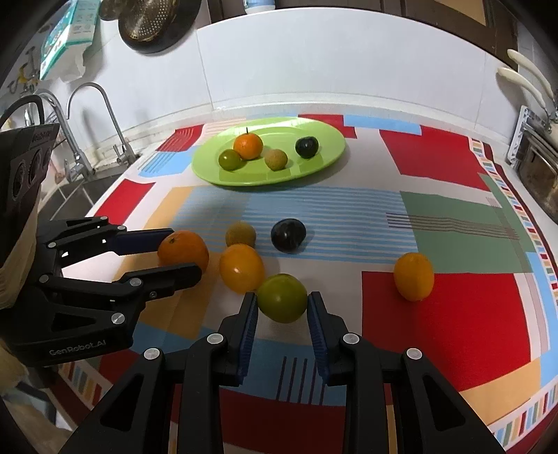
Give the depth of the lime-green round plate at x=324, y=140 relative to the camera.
11 inches.
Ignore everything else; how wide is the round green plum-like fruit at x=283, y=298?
1 inch.
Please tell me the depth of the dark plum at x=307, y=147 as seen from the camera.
10 inches.
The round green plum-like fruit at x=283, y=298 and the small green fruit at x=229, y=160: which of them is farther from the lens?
The small green fruit.
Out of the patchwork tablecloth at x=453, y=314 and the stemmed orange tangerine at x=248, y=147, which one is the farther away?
The stemmed orange tangerine.
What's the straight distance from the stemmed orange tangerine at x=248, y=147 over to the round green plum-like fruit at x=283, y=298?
8 inches.
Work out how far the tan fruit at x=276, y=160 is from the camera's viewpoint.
9 inches.
